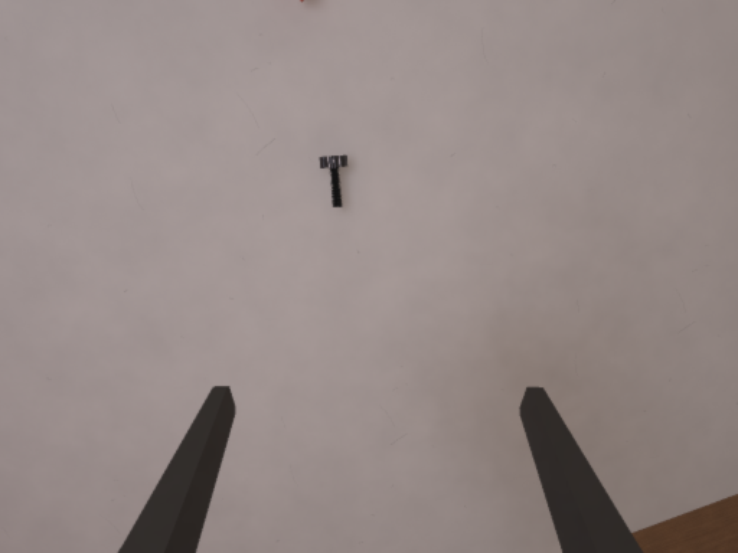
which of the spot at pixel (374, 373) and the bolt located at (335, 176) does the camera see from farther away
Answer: The spot at pixel (374, 373)
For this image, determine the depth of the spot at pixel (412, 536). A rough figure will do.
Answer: 49 centimetres
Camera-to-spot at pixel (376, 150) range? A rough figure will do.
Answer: 37 centimetres
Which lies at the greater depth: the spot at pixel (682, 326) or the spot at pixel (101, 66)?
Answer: The spot at pixel (682, 326)
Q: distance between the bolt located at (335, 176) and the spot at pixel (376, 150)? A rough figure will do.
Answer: 5 centimetres
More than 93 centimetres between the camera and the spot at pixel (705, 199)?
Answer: No
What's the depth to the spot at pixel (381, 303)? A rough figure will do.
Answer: 41 centimetres
